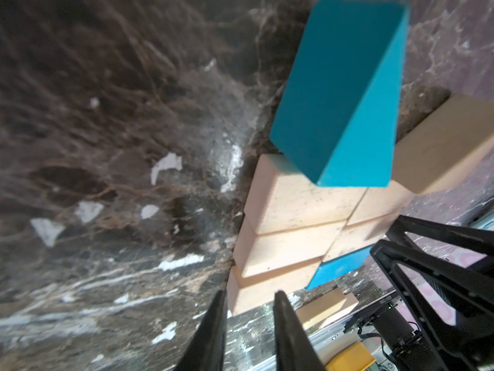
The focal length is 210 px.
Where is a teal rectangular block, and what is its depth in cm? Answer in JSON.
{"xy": [332, 132], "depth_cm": 5.4}
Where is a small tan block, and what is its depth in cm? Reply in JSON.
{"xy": [285, 202], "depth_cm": 8.3}
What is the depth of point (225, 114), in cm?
6.7
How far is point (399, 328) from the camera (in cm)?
43.3
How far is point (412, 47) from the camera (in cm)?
8.3
